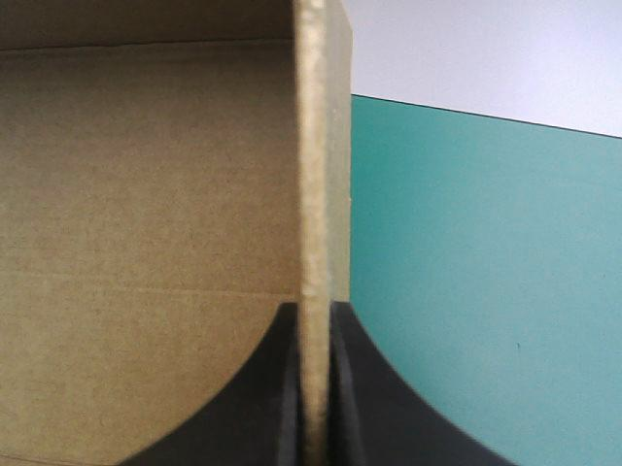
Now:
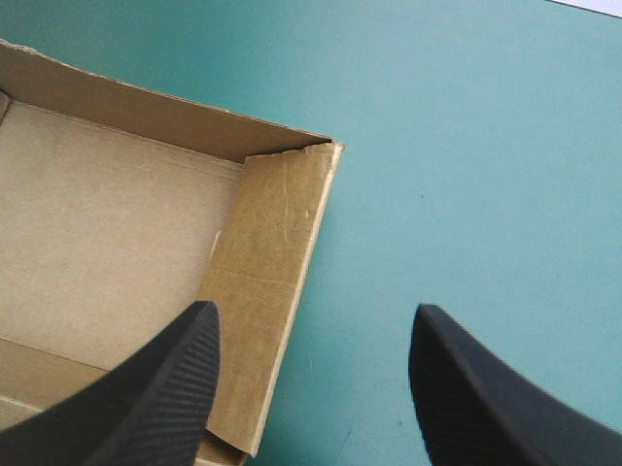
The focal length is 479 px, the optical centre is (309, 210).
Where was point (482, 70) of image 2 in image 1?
[593, 211]
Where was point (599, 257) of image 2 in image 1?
out of view
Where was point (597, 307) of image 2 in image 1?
out of view
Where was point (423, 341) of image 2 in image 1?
on the gripper
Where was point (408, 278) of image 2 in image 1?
[501, 427]
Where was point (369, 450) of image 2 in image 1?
out of view
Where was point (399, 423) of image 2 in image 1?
out of view
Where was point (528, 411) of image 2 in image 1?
on the gripper
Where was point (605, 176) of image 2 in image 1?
out of view
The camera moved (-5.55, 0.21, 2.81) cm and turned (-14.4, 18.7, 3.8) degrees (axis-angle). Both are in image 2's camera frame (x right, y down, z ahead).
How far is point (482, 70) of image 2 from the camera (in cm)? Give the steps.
Same point in image 1: (593, 211)
Lens distortion: small
Without the rotation = (593, 211) rotated by (14.4, -18.7, -3.8) degrees = (411, 82)
Parallax in x = 411 - 482 = -71 px
Pixels from centre = 411 - 309 = 102 px
Depth = (focal length * move right - pixels from centre * move ahead) / parallax = (479 * (-5.55) - 102 * 2.81) / (-71) = (-2658.45 - 286.62) / (-71) = -2945.07 / (-71) = 41.5 cm
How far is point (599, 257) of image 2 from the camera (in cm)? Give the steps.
Same point in image 1: out of view, so can't triangulate
Depth by eye ≈ 37.6 cm
